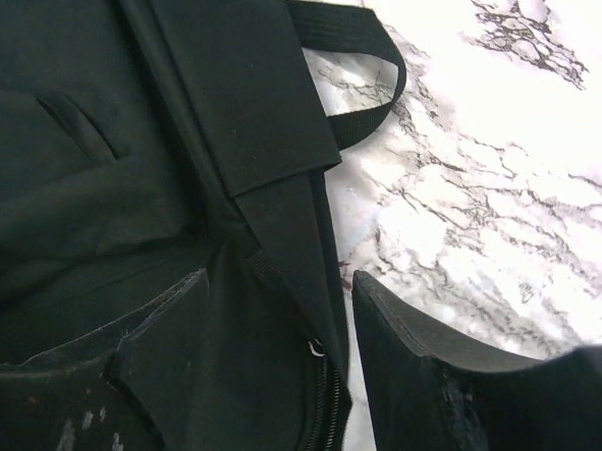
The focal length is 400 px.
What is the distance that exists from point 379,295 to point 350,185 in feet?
0.455

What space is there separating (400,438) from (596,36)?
237 millimetres

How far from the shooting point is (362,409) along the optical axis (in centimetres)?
25.7

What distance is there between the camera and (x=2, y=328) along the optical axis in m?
0.208

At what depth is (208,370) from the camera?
0.196 metres

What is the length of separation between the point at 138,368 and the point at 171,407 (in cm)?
2.7

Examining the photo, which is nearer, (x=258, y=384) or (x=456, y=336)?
(x=456, y=336)

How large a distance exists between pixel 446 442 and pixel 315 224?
0.408 feet

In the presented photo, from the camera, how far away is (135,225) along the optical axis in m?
0.187

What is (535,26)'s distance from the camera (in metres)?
0.217

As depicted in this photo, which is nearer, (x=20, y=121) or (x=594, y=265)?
(x=20, y=121)

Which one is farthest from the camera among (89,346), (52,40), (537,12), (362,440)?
(362,440)

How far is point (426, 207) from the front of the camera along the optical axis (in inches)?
9.36

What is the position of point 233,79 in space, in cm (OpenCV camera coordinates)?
(-3.0, -6.5, 17.7)

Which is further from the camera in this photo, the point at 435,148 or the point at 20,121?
the point at 435,148

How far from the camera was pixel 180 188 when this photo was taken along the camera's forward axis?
18.6cm

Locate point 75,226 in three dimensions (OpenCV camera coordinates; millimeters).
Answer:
(-106, 0, 185)

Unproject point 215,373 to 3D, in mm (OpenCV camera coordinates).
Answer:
(-42, 73, 196)

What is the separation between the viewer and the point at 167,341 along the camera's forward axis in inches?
3.93

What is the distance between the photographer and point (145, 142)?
0.598 feet

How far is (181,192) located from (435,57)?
16.1cm

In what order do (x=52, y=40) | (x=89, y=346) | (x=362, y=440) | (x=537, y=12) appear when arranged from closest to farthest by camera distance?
1. (x=89, y=346)
2. (x=52, y=40)
3. (x=537, y=12)
4. (x=362, y=440)

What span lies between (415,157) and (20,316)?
23.5 cm
